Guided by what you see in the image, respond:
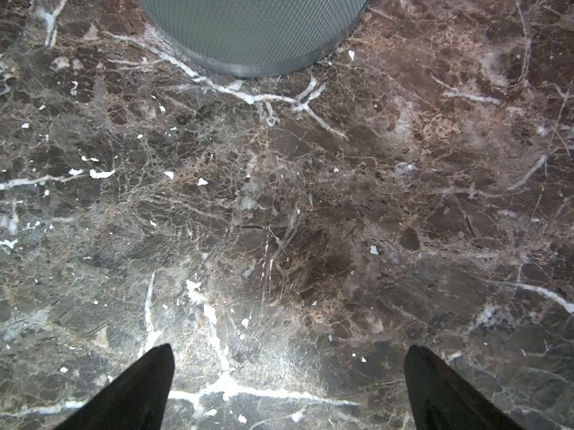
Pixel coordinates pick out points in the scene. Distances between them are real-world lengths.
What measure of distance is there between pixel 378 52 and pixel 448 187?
124mm

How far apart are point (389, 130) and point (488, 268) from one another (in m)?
0.130

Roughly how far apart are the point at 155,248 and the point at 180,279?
32mm

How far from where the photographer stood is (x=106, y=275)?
0.638 ft

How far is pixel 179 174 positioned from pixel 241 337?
0.438 feet

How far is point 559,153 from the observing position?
0.656 feet

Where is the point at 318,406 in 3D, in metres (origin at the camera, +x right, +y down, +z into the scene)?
(0.024, 0.137, 0.180)

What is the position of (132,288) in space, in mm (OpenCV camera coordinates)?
(-124, 55, 193)

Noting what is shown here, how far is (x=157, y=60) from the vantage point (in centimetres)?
21.5

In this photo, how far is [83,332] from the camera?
18.9 centimetres

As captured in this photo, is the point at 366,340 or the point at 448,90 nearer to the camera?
the point at 366,340

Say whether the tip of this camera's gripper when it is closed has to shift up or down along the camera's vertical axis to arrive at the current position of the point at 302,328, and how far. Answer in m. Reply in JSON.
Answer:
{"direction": "down", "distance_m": 0.030}

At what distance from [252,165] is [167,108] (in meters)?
0.088

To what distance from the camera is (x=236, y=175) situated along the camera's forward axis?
0.202 metres

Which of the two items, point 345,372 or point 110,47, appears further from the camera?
point 110,47

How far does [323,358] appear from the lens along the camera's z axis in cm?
18.4

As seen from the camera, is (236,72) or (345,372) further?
(236,72)

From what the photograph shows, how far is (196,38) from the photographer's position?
0.615ft

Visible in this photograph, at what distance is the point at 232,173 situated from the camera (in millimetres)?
202

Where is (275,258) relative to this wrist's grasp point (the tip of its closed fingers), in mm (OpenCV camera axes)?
(-8, -20, 101)

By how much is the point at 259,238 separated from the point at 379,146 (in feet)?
0.401

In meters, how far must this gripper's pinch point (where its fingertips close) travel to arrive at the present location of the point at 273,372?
0.109

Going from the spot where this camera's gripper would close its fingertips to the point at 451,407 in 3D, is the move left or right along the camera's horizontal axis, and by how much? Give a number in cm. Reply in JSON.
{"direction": "right", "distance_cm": 4.6}

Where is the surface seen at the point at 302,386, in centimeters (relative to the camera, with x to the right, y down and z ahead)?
(1.2, 12.3, 18.2)

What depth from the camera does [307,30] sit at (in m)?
0.180
